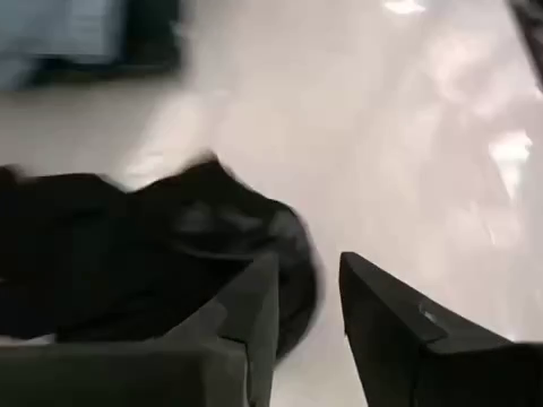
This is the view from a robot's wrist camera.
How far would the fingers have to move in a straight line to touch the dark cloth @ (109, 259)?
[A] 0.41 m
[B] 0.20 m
B
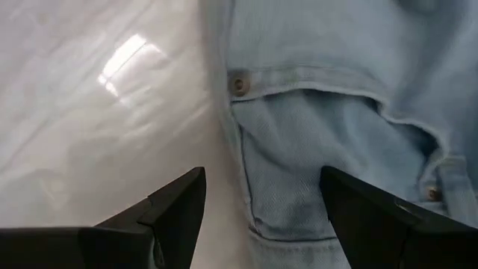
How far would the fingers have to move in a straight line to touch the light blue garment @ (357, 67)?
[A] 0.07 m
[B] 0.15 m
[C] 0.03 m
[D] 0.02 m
A
